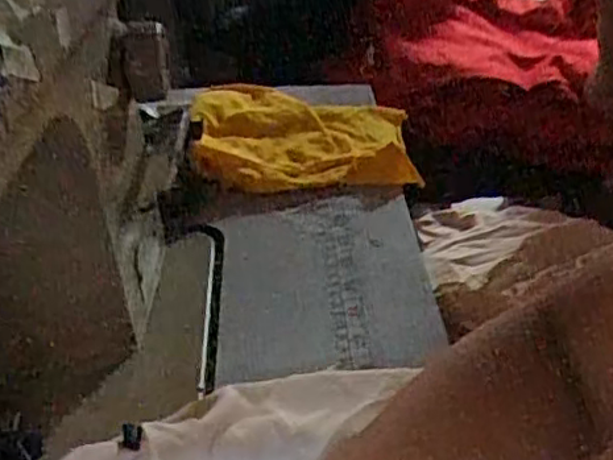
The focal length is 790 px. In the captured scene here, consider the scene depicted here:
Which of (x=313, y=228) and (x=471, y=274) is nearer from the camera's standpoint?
(x=313, y=228)

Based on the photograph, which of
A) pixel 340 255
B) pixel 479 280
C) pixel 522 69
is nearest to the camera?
pixel 340 255

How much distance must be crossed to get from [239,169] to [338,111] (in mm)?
139

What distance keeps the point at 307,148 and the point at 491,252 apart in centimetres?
17.8

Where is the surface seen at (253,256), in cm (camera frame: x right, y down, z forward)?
(-3.6, 1.8, 53.2)

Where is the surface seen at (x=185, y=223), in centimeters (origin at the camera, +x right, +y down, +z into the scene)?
(-8.0, -0.4, 52.0)

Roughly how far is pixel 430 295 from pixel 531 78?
923 mm

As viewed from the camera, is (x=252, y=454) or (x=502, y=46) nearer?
(x=252, y=454)

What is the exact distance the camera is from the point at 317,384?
14.89 inches

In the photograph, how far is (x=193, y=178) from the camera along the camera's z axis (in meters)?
0.534

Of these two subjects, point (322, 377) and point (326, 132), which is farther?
point (326, 132)

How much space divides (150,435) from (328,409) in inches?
3.27

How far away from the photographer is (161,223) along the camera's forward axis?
48.8cm

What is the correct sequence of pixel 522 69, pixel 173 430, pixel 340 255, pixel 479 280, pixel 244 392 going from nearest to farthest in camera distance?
1. pixel 173 430
2. pixel 244 392
3. pixel 340 255
4. pixel 479 280
5. pixel 522 69

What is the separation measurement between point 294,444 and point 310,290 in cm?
20.4

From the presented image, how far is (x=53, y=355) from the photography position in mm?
387

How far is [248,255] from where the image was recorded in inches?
20.94

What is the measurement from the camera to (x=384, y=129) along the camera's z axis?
0.652 metres

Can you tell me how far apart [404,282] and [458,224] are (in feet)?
0.638

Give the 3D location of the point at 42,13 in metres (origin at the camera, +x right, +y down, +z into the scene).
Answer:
(-0.099, -0.081, 0.301)

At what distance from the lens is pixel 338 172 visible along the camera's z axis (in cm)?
57.6

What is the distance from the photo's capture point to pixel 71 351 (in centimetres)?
39.6

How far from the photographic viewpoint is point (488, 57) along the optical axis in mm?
1298
